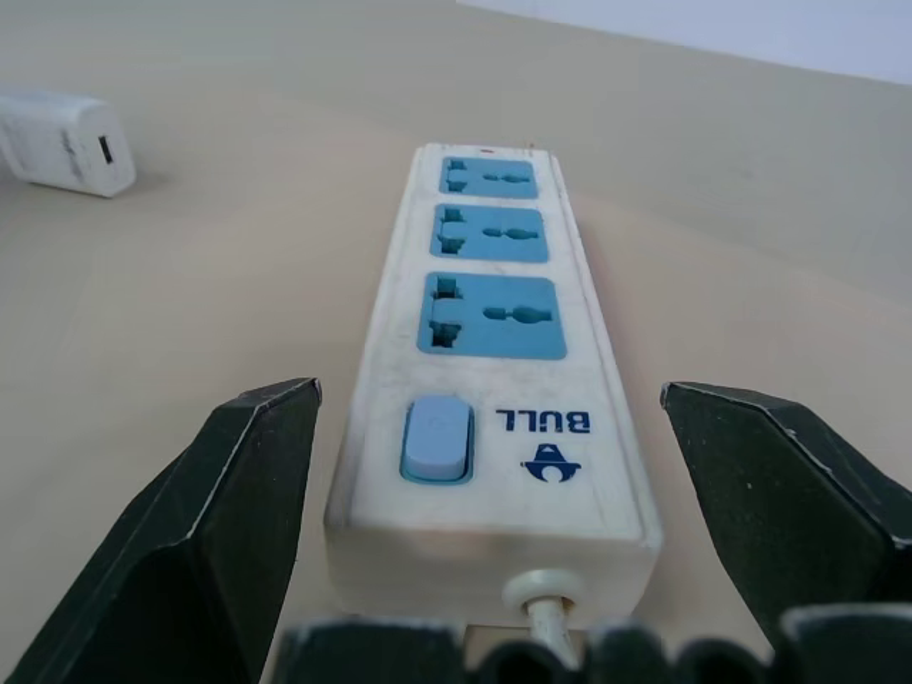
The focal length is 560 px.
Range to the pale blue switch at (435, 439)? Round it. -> About 0.10 m.
